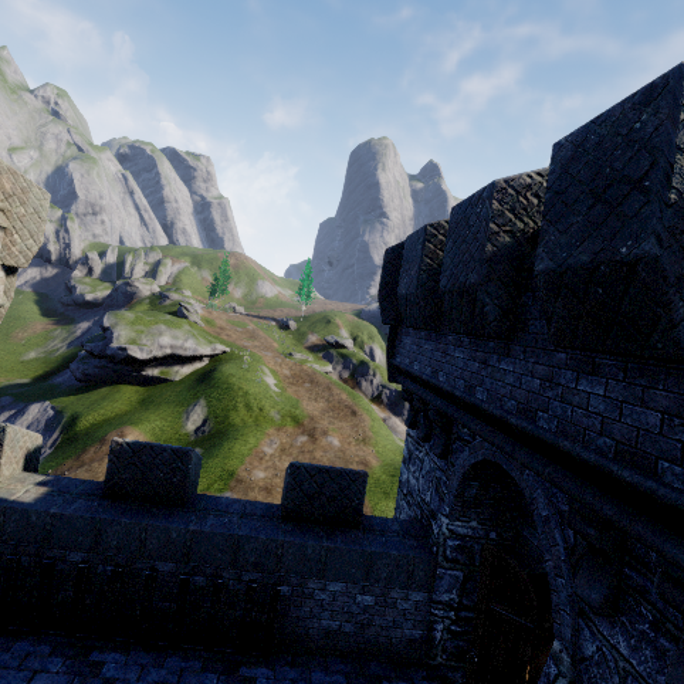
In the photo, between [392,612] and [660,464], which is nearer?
[660,464]

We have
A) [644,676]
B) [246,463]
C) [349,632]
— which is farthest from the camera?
[246,463]

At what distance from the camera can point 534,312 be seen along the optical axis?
494cm

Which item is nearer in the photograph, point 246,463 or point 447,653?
point 447,653

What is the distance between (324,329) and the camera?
72.6 metres

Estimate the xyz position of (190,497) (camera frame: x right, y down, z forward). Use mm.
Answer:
(-2680, 2717, 8153)

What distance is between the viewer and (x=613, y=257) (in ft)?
10.1

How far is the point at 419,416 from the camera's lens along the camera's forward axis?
991cm

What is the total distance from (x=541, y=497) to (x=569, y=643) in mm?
1264

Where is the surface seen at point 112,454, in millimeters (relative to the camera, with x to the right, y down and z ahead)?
(-3802, 1849, 7525)

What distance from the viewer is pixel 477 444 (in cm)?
684

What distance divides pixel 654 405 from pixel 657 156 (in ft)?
5.42

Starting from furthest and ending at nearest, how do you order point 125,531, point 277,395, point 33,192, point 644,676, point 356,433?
point 277,395 > point 356,433 > point 33,192 > point 125,531 > point 644,676

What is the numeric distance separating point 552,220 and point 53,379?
58.9m

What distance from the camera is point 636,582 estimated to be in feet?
12.8

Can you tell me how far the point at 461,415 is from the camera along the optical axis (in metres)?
6.73

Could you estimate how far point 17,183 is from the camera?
9.34 metres

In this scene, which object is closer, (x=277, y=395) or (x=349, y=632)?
(x=349, y=632)

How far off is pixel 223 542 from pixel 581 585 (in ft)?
16.4

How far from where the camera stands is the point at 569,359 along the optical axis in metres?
4.26

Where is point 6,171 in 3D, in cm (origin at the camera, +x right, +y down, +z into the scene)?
(-721, -367, 914)

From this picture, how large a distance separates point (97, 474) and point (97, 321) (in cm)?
4064

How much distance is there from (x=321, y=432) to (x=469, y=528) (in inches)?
1341
